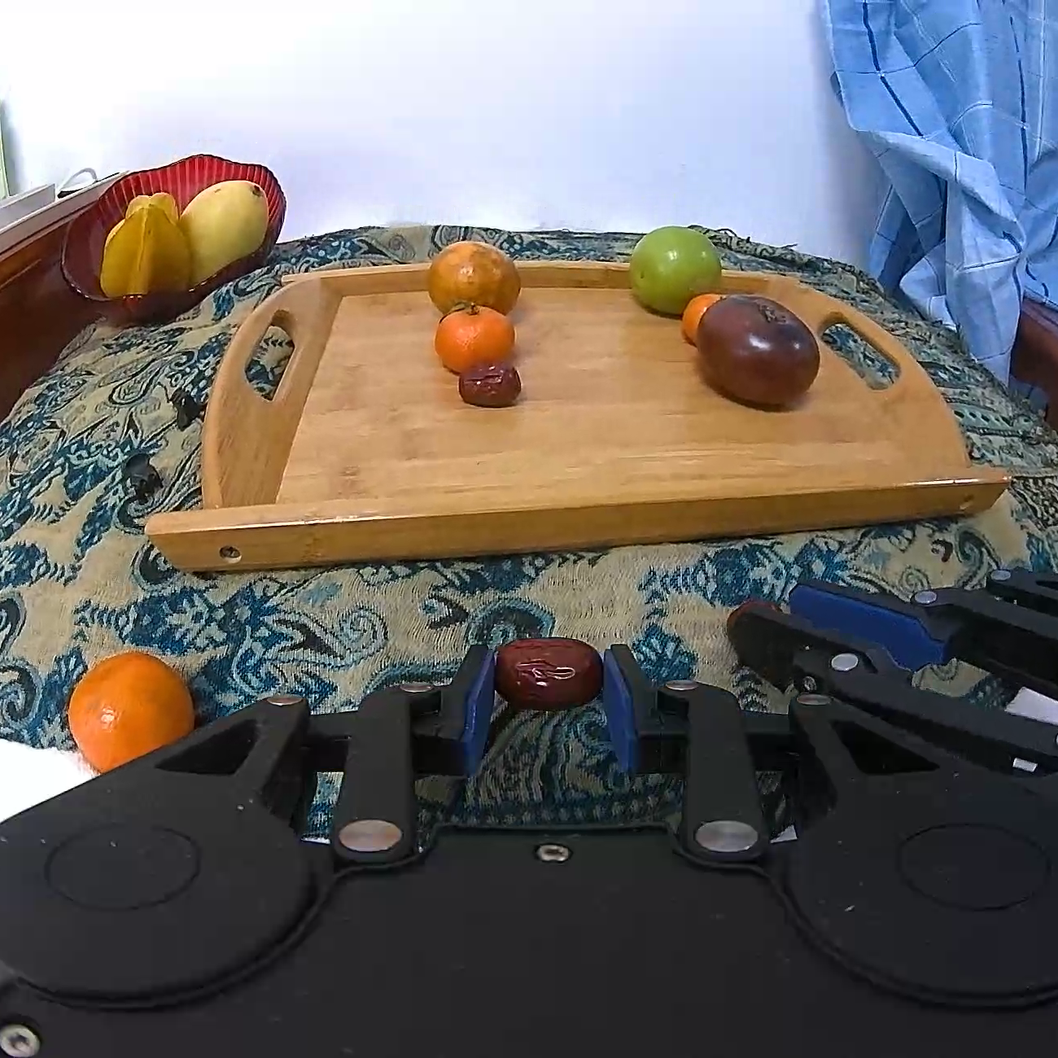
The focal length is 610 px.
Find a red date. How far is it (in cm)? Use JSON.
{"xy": [539, 674], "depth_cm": 14.1}
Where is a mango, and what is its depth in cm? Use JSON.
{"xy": [222, 225], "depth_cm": 39.4}
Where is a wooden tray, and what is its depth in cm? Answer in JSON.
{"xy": [367, 456], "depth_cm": 24.8}
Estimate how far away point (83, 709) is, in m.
0.130
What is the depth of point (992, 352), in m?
0.538
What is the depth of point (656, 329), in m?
0.361
